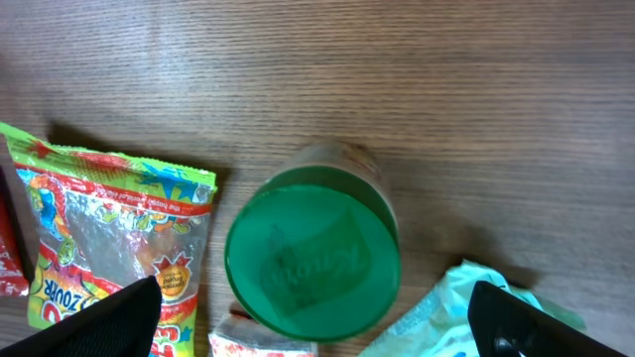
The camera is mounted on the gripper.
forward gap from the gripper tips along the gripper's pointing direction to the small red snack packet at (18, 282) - 121mm.
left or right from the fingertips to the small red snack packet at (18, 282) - Left.
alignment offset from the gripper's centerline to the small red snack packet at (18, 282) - Left: 234mm; down: 109mm.
